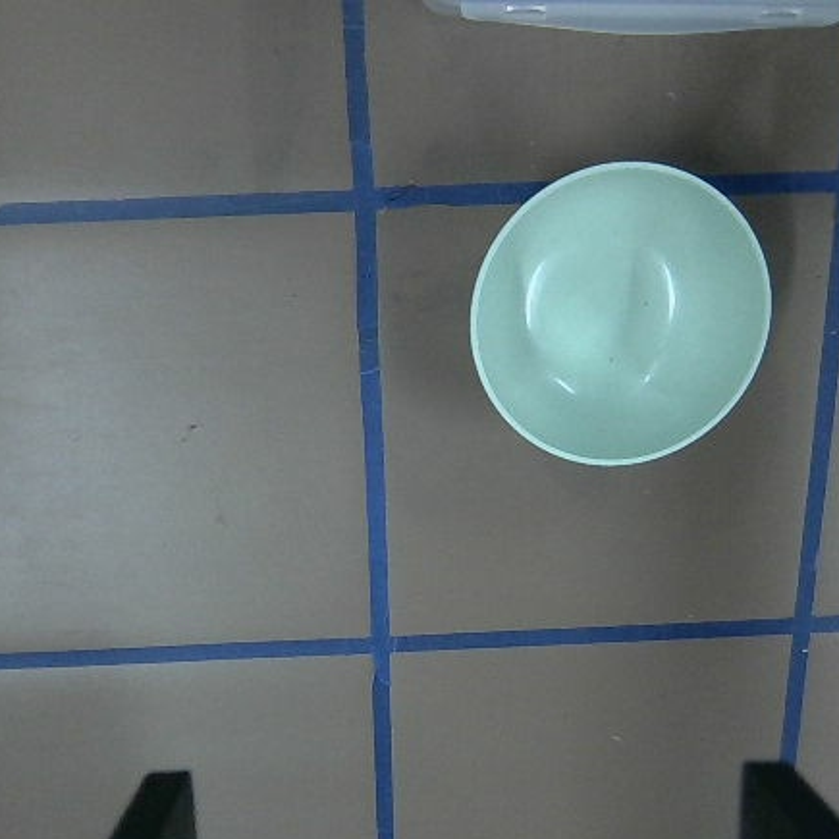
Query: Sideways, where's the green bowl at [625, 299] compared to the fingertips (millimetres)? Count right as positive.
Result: 103
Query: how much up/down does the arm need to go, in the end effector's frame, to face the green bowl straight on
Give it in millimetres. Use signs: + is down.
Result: -107
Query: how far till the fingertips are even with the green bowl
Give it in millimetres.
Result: 305
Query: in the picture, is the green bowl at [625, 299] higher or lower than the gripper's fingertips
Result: higher
